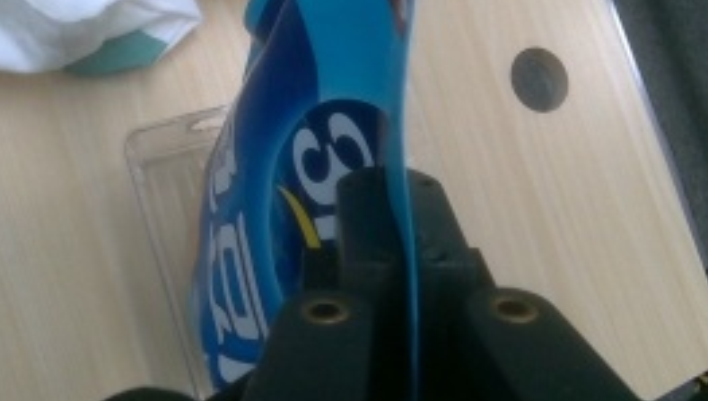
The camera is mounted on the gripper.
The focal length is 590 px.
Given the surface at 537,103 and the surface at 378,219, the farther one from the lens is the surface at 537,103.
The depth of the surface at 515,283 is 41.8 cm.
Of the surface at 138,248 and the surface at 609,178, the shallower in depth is the surface at 138,248.
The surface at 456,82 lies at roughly 41.5 cm from the camera.
